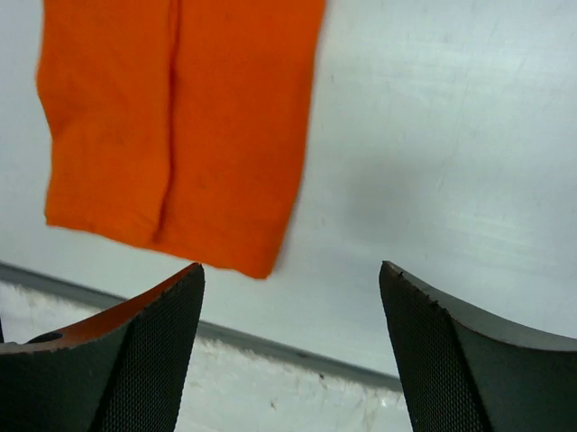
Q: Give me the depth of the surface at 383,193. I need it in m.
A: 0.231 meters
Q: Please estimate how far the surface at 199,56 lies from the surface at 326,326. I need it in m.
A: 0.210 meters
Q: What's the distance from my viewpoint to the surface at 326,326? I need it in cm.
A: 26.6 centimeters
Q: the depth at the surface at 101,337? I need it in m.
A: 0.075 meters
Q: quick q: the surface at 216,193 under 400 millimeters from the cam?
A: yes
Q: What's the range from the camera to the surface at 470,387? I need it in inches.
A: 2.9 inches
